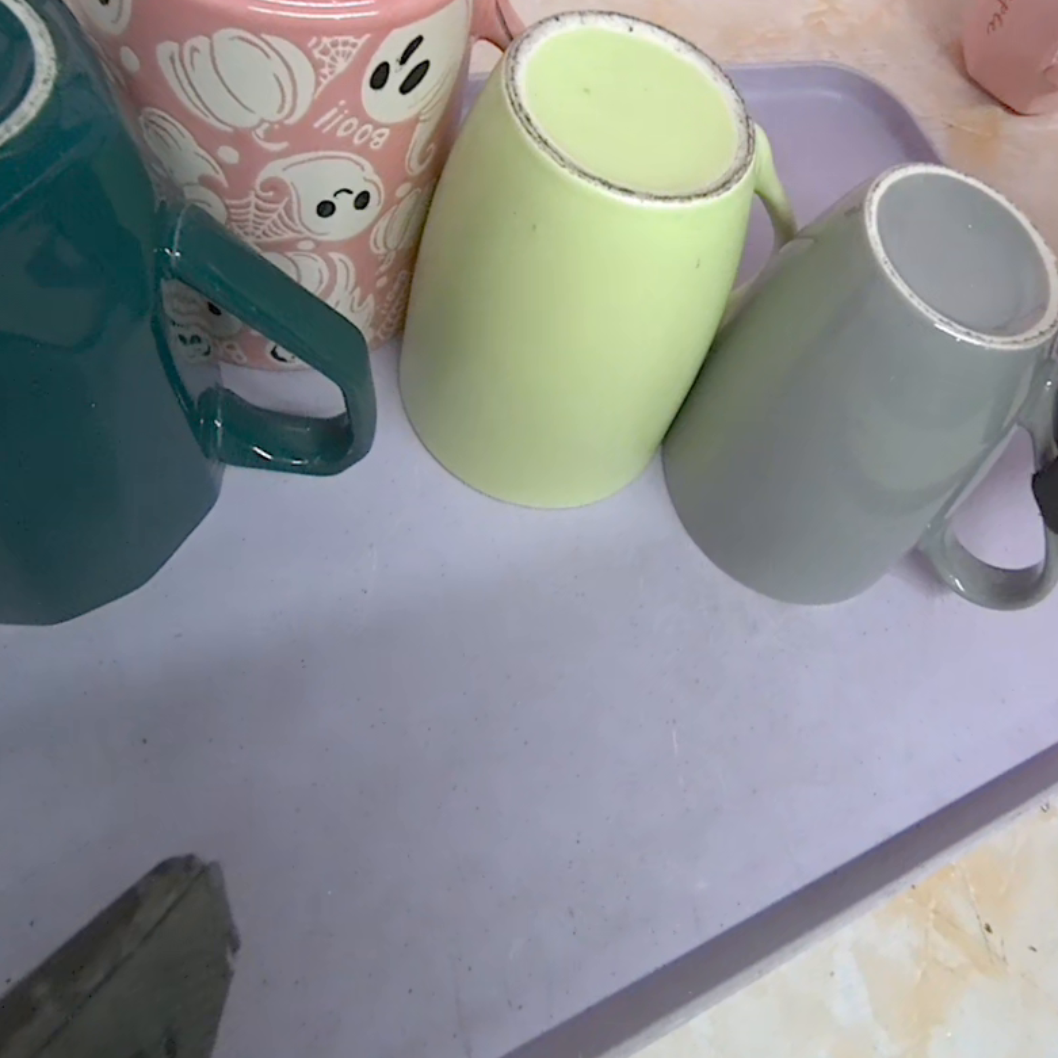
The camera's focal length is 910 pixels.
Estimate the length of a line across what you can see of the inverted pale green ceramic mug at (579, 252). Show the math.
True span: about 11.7 cm
Edge pixels: (449, 470), (700, 52)
Apparent span = sqrt((700 - 449)^2 + (470 - 52)^2) = 488 px
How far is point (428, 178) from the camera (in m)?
0.22
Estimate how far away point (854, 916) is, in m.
0.21
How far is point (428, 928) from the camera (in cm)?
19.5
